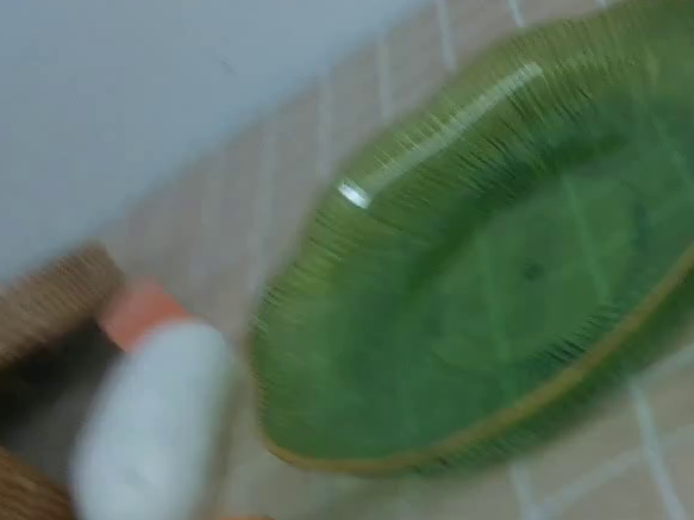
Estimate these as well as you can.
the surface at (230, 490) to the surface at (424, 112) straight line:
20.3 centimeters
depth to the surface at (481, 417):
41.2 centimeters
Euclidean the surface at (333, 121)–the surface at (152, 286):
17.1 centimeters
